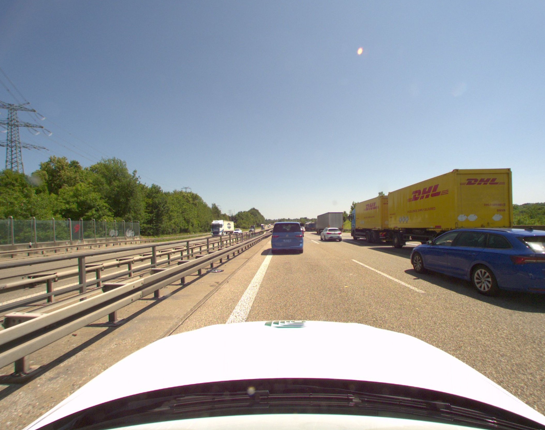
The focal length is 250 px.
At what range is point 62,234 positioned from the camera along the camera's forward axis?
30535mm

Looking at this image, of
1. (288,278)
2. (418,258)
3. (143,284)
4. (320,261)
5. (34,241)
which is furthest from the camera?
(34,241)

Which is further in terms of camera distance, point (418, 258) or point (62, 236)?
point (62, 236)

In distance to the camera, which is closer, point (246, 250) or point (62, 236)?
point (246, 250)

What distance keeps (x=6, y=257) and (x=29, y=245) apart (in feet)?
51.3

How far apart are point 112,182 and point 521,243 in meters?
47.4

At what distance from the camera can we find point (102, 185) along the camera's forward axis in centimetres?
3992

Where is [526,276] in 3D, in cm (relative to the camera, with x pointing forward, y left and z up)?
(435, -461, -112)

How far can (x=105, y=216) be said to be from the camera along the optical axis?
127 feet

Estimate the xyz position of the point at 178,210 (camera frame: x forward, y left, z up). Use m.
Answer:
(73.06, 26.68, 1.10)

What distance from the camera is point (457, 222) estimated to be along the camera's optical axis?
35.5 feet

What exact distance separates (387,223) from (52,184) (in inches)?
2025

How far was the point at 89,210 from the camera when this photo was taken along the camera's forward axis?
3612cm

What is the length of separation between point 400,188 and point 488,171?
569 cm

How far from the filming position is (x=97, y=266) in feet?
21.4

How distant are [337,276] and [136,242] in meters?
42.1

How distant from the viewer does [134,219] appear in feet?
143

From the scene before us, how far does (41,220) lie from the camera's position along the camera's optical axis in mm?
29226

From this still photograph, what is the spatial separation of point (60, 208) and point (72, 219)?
2125 mm

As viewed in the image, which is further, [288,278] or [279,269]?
[279,269]

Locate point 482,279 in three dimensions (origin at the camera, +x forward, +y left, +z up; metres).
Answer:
(5.33, -4.65, -1.42)

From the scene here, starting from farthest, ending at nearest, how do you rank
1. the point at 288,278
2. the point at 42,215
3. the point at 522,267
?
the point at 42,215, the point at 288,278, the point at 522,267

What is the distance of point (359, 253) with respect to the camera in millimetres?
14090
